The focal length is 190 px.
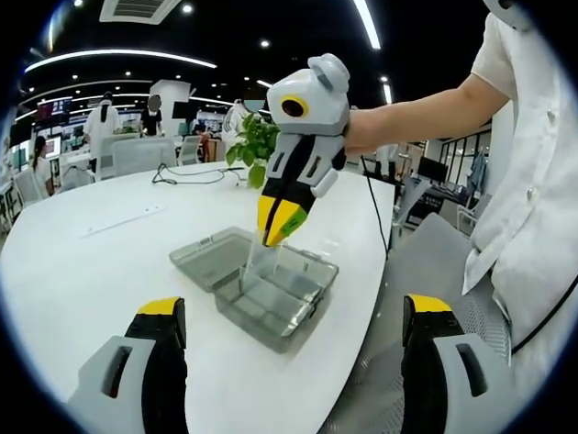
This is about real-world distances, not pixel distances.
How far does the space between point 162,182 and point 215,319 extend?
73.3 cm

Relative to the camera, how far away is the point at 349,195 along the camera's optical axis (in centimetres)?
92.8

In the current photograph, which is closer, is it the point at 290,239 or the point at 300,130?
the point at 300,130

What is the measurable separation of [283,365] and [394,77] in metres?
4.69

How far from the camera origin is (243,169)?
1114mm

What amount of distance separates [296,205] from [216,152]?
15.066 feet

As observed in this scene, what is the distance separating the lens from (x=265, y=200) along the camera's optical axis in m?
0.19

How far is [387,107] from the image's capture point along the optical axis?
20.8 centimetres

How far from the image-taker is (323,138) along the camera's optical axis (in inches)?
7.37

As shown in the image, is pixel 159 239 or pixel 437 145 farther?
pixel 437 145

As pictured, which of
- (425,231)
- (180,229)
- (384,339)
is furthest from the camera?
(180,229)

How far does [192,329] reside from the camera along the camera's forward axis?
0.627ft

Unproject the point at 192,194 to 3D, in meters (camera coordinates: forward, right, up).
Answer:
(0.620, -0.342, 0.077)

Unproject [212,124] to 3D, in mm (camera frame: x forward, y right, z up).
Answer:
(4863, -2243, 2688)

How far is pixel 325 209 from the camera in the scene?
0.68 meters

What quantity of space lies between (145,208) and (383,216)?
85.3 centimetres

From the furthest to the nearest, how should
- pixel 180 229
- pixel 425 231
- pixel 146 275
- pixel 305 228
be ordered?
pixel 305 228 → pixel 180 229 → pixel 425 231 → pixel 146 275

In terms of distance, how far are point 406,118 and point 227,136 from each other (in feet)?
4.95

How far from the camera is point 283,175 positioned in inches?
7.72

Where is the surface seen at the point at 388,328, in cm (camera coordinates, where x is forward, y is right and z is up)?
(22.6, 14.8, -16.8)

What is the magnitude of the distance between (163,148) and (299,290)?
1.19 m

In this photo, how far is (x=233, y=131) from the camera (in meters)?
1.44

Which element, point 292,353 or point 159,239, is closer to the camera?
point 292,353
